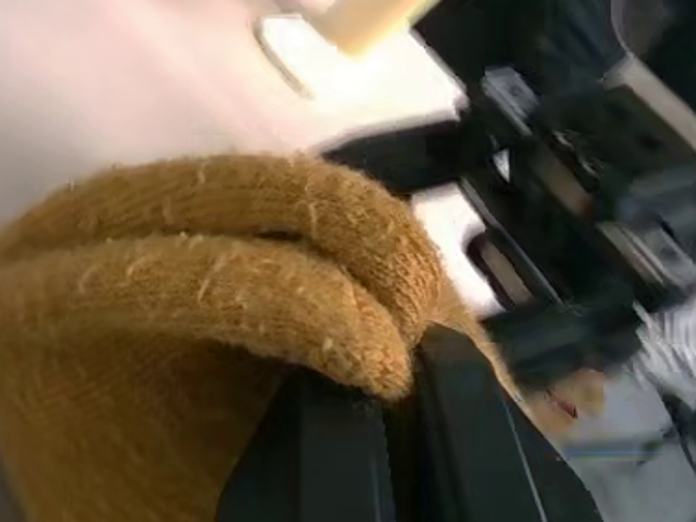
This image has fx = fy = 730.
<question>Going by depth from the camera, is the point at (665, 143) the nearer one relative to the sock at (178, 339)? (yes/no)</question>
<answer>no</answer>
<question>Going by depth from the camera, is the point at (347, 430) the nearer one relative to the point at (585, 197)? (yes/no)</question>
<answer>yes</answer>
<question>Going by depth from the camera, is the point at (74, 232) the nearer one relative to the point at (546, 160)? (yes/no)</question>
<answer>yes</answer>
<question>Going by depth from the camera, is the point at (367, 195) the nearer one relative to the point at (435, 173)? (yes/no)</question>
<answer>yes</answer>
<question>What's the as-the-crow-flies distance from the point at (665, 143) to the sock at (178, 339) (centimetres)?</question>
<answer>13.2</answer>
